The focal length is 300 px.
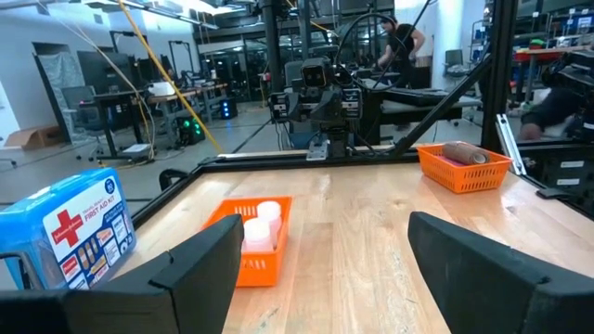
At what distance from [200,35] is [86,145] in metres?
2.674

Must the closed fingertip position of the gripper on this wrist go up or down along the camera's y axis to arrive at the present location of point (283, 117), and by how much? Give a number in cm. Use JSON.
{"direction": "up", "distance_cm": 12.7}

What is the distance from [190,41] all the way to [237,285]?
220.63 inches

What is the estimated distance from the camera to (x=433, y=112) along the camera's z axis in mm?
703

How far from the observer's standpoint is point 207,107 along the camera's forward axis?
17.119 feet

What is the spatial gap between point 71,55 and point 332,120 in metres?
5.752

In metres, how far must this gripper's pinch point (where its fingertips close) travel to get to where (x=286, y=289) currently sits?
0.279

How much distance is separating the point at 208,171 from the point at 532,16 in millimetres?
5712

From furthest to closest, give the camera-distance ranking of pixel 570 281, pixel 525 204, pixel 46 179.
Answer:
pixel 46 179, pixel 525 204, pixel 570 281

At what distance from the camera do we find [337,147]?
774mm

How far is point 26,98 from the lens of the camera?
4.611 metres

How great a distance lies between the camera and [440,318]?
298 millimetres

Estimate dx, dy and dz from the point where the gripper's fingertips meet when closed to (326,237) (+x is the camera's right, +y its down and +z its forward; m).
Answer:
(0.031, 0.084, 0.349)

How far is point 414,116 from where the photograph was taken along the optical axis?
1.139 metres

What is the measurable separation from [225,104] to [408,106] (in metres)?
4.603

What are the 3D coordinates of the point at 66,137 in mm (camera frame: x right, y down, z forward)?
(-3964, -550, 5061)

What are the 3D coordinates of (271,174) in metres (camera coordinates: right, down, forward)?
(-0.070, 0.012, 0.756)

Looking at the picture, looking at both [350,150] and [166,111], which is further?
[166,111]

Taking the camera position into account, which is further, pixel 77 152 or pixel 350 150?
pixel 77 152

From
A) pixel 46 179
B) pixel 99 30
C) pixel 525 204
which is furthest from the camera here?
pixel 99 30

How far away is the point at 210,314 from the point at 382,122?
1.162 metres

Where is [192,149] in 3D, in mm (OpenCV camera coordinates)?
(-1624, -308, 4565)

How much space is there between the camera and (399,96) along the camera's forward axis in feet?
3.908

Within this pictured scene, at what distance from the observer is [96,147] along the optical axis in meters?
4.809

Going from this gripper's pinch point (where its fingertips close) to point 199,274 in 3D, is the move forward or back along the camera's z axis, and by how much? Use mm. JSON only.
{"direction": "back", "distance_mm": 40}

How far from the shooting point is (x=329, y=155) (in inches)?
30.68

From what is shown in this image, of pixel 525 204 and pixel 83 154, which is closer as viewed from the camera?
pixel 525 204
